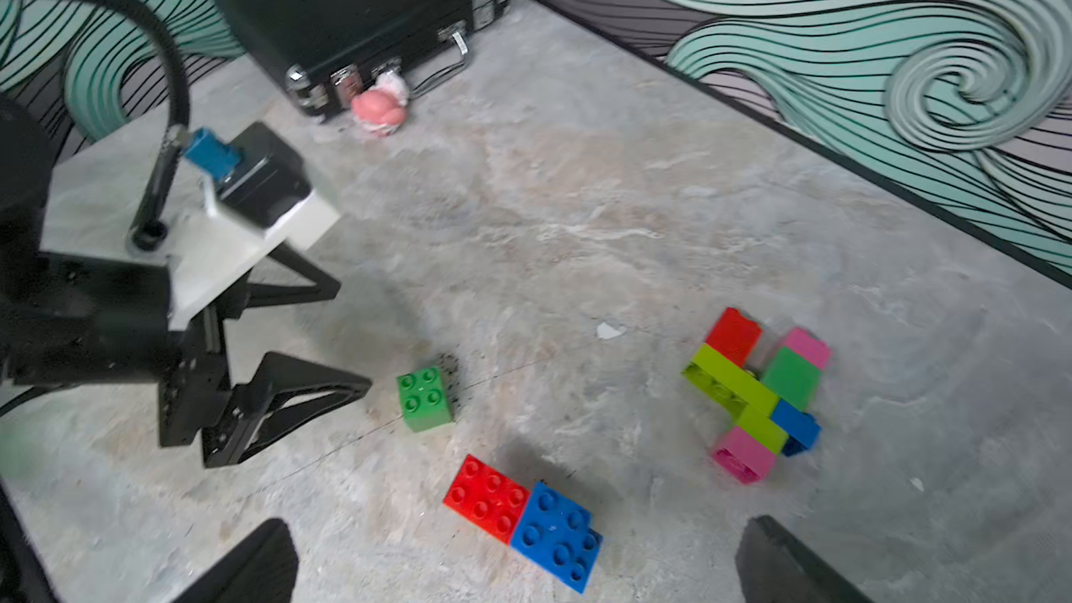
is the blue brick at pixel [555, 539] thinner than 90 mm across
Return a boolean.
true

